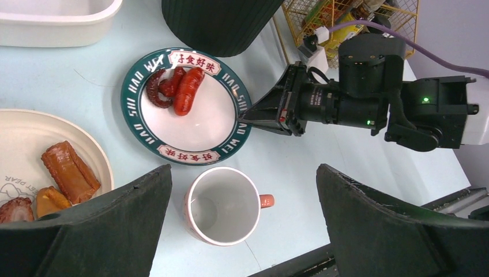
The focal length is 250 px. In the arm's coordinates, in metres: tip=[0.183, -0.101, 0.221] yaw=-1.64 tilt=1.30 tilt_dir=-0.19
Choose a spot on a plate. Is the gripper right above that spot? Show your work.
Plate: pixel (198, 138)
Where the gripper would land: (180, 212)
Gap right in the image: about 0.014 m
Gap up in the image: about 0.109 m
Image right, in the arm's axes = (cos(yaw), sin(yaw)) = (cos(-1.64), sin(-1.64)) = (-0.069, -0.998)
Image up, in the arm's axes = (-sin(yaw), cos(yaw)) = (0.998, -0.069)
Move = gap right * image right + gap up * image up = 0.014 * (-0.069, -0.998) + 0.109 * (0.998, -0.069) = (0.108, -0.021) m
New position = tip + move = (0.183, -0.101) + (0.108, -0.021) = (0.291, -0.122) m
Distance to move = sqrt(0.108^2 + (-0.021)^2) = 0.110 m
Lined up (within 0.02 m)? 0.110 >= 0.02, so no
